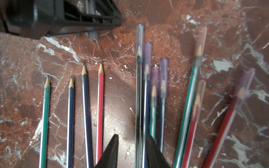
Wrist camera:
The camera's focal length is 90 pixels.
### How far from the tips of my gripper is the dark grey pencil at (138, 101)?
4.1 cm

